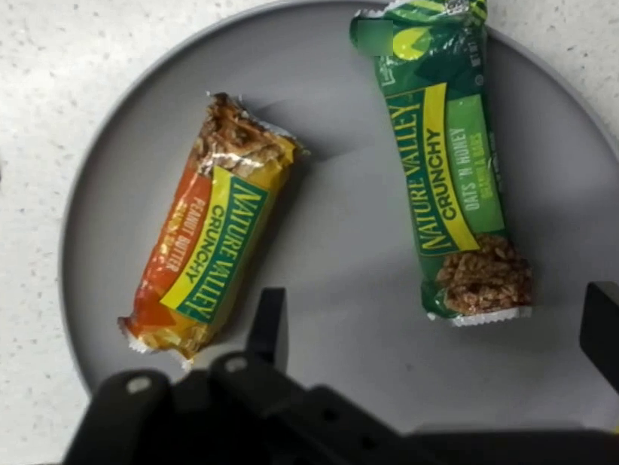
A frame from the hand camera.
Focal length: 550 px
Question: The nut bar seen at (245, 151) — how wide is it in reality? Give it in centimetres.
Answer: 3.9 centimetres.

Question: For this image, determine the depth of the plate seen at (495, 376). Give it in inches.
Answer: 10.2 inches.

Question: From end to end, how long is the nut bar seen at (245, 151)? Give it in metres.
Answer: 0.115 metres.

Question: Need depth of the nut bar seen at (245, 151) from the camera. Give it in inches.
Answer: 8.7 inches.

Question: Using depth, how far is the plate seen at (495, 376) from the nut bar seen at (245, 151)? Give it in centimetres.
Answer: 15.4 centimetres.

